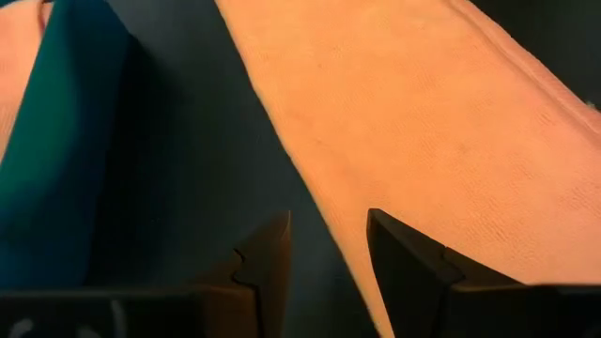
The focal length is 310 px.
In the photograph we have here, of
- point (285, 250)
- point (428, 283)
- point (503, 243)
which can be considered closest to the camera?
point (428, 283)

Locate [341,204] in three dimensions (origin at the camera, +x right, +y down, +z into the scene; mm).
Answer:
(21, 18, 170)

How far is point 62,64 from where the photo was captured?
0.666 feet

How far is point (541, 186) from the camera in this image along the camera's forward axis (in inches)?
5.80

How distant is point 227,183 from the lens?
195 mm

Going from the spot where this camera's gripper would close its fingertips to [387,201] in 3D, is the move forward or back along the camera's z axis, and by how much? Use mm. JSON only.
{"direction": "forward", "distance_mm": 55}

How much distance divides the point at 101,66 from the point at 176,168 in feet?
0.378

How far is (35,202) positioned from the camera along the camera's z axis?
0.172 m

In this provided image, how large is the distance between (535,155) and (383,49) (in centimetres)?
10.8

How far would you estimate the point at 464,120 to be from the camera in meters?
0.170

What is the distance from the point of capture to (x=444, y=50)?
189 millimetres

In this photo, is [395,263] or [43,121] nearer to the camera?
[395,263]

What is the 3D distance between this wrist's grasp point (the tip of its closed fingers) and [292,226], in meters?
0.068

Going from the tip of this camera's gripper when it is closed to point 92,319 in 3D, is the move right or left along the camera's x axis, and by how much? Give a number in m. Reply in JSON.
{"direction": "left", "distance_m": 0.035}

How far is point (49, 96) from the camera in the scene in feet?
0.622

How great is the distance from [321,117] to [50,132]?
0.169 meters

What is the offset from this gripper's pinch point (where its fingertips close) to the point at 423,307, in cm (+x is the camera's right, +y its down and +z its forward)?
(1.7, 1.1, -4.2)

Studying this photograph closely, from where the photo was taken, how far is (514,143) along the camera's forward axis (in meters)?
0.159

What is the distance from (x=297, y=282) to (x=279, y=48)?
0.532 ft

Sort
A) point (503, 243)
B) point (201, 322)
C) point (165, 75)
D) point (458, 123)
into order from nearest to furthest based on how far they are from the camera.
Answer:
point (201, 322) → point (503, 243) → point (458, 123) → point (165, 75)

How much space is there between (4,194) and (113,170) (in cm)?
7.0

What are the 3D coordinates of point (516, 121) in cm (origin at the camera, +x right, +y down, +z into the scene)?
(11.5, -2.8, 16.3)

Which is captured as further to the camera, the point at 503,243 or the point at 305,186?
the point at 305,186

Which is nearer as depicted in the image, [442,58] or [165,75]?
[442,58]

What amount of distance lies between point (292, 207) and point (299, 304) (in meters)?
0.053

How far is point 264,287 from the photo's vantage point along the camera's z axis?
0.064 m

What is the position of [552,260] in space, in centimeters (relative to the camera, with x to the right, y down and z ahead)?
(11.1, 3.9, 13.3)
